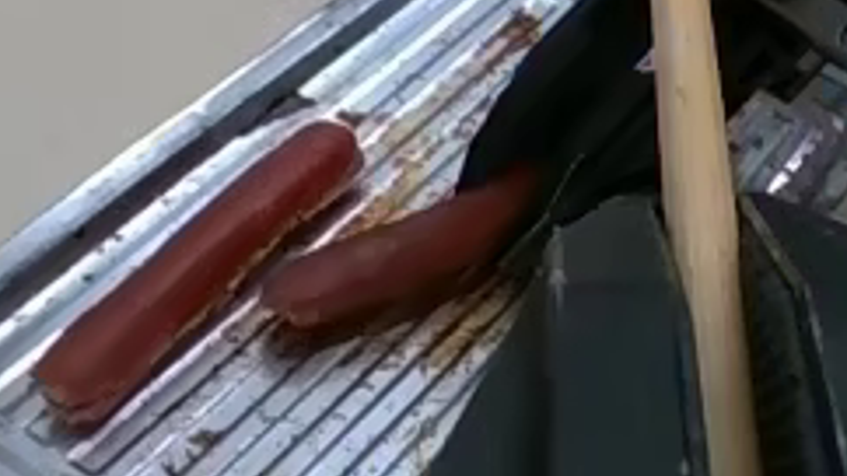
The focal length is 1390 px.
Would the held sausage at (397, 264) make it through a 10mm-wide passage? Answer: no
Sanity check: how long is the held sausage at (397, 264) really? I need it in millimeters. A rough figure will do. Answer: about 59mm
The skewer at (694, 225) from the held sausage at (397, 264), distance? I need it in millimeters. A rough figure will do. Answer: about 211mm
Tell me the distance from the viewpoint to the skewer at (694, 225). I need it in millimeters. A rough figure will do. Answer: about 94mm
